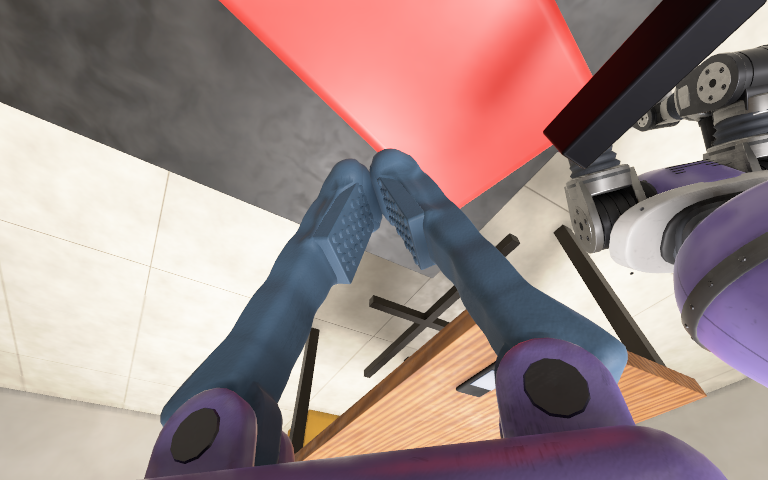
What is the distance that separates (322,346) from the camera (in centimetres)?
206.2

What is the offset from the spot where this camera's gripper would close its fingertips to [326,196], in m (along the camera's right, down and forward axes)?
(-0.017, 0.007, -0.018)

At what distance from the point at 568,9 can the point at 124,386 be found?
3.081 metres

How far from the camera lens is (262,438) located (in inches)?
2.68

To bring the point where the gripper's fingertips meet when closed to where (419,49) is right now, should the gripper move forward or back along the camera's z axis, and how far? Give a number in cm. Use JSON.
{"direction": "forward", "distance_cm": 9.7}

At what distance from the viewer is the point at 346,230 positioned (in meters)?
0.109

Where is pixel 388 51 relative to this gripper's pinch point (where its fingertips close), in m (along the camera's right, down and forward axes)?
(0.006, -0.107, 0.097)

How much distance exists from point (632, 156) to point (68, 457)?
3.641m

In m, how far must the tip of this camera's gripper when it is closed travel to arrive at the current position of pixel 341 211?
0.032

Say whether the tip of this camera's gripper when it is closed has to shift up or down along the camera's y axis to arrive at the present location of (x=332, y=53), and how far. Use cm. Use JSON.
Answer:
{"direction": "up", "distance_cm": 10.6}

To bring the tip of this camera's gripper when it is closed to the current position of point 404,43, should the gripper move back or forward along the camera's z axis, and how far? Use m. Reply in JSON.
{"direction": "forward", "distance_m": 0.094}

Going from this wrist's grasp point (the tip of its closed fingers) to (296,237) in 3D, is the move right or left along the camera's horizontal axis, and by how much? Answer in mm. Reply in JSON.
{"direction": "left", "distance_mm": 24}

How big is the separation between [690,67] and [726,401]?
3.563 metres

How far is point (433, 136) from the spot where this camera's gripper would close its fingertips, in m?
0.157

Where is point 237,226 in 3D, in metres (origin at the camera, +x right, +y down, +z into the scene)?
(-0.625, -0.058, 1.442)

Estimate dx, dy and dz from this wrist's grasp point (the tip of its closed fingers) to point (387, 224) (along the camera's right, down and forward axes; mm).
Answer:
(8, 1, 323)

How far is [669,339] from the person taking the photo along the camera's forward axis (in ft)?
6.851

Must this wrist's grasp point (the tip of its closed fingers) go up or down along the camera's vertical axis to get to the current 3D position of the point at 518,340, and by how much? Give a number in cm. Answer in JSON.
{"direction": "down", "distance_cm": 4.1}

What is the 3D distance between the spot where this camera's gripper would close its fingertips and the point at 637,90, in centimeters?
13.4

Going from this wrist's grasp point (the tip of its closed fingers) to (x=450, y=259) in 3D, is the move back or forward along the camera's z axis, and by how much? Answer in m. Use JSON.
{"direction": "back", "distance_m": 0.046}
